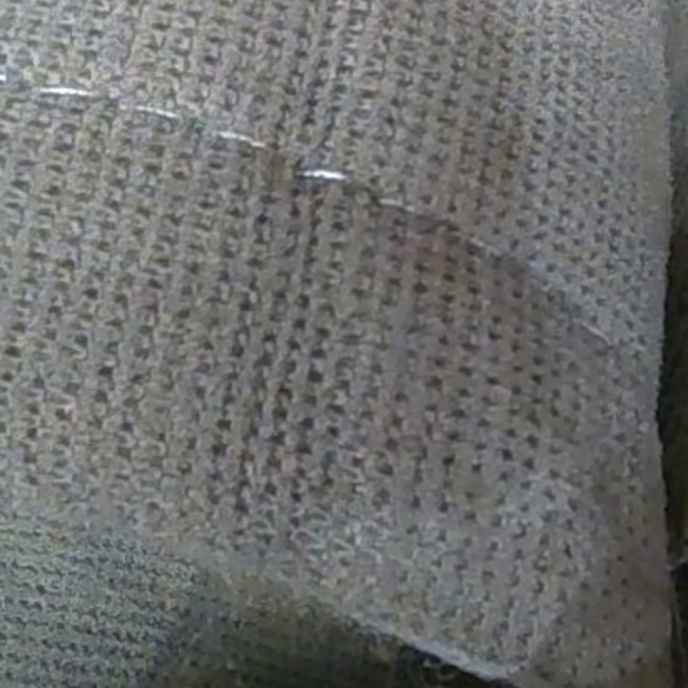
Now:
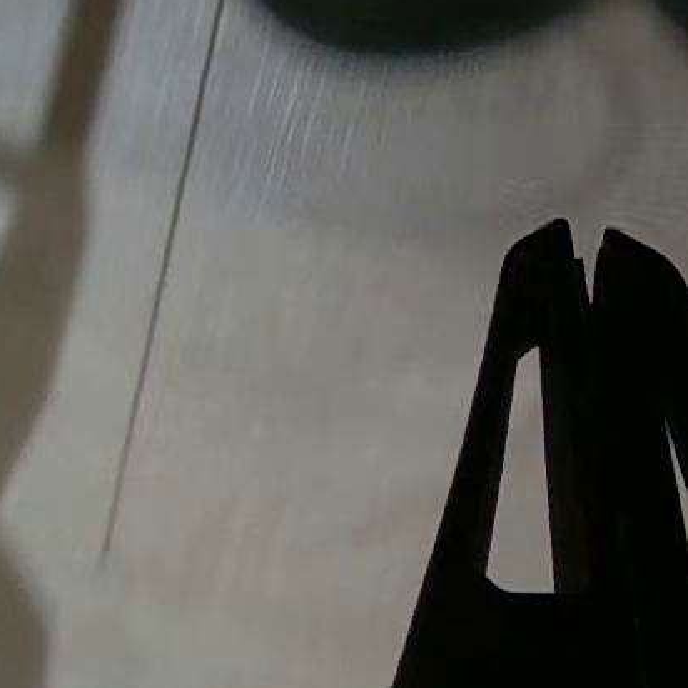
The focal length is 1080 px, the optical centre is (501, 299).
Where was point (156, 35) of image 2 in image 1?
out of view
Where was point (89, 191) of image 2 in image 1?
out of view
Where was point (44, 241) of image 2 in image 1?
out of view
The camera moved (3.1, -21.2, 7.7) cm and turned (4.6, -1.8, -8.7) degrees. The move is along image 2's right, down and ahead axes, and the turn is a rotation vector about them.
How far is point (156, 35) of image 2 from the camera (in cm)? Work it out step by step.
In image 1: out of view, so can't triangulate
Depth: about 27.3 cm
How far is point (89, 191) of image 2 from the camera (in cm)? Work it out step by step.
In image 1: out of view, so can't triangulate
Depth: about 28.8 cm
